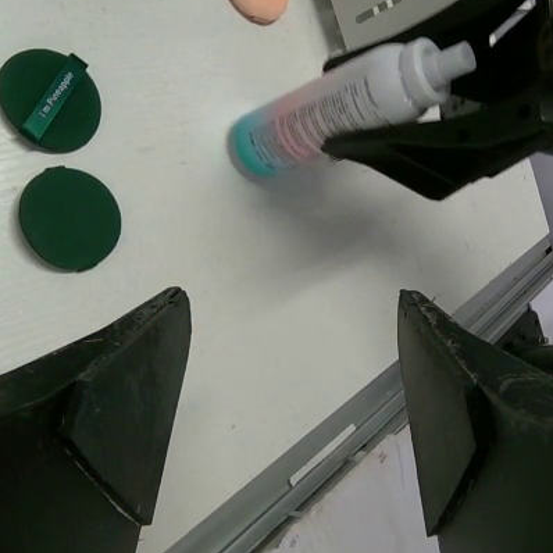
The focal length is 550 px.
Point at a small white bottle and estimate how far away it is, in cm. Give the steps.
Location: (336, 111)
Edge pixels: (337, 67), (361, 129)
Size in the image = sqrt((361 - 337)^2 + (129 - 67)^2) = 66 px
True size: about 3.8 cm
Depth = focal length * true size / size in the image = 550 * 3.8 / 66 = 31.7 cm
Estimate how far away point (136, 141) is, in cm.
31.3
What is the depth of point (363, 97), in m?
0.29
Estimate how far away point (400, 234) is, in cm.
48.4
